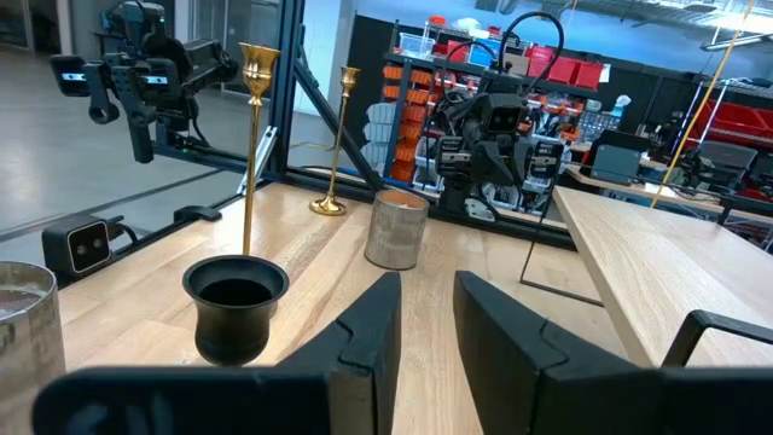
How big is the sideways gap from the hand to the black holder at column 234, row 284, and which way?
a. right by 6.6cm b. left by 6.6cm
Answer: b.
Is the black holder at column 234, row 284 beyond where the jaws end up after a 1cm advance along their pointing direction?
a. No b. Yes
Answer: b.
